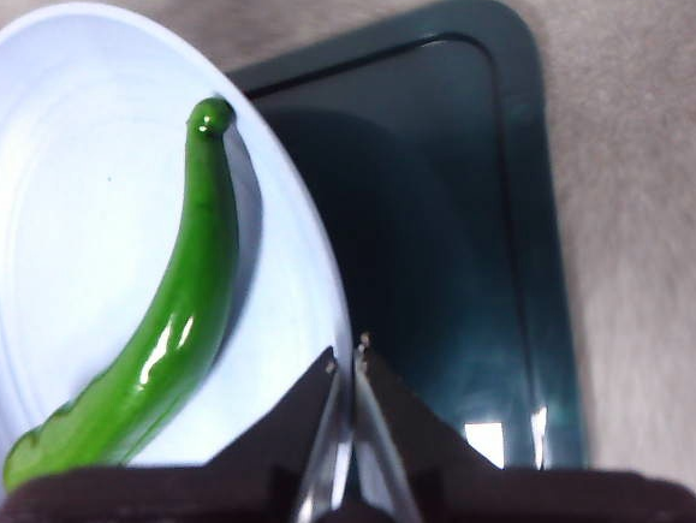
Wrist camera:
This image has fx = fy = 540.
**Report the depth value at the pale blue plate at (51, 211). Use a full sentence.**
Along the camera's viewing axis, the pale blue plate at (51, 211) is 20.5 centimetres out.

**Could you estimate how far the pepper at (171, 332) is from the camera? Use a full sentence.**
In this image, the depth of the pepper at (171, 332) is roughly 15.3 centimetres.

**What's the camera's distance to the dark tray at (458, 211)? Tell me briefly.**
The dark tray at (458, 211) sits 17.2 centimetres from the camera.

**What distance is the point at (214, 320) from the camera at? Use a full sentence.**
From the viewpoint of this photo, the point at (214, 320) is 15.5 centimetres away.

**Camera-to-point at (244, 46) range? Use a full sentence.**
The point at (244, 46) has a depth from the camera of 21.0 centimetres.

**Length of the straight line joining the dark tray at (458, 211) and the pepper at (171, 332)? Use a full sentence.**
Between the dark tray at (458, 211) and the pepper at (171, 332), the distance is 9.4 centimetres.

